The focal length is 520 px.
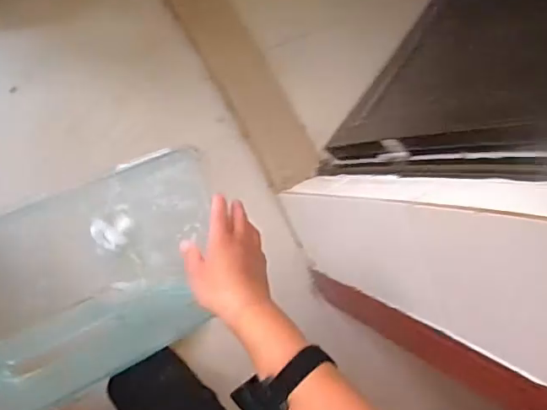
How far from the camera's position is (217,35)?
1.184 metres

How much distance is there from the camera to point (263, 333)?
45.6 centimetres

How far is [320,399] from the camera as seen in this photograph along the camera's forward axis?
403 mm

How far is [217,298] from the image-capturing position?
0.485 meters

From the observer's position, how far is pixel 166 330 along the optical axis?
1.693ft
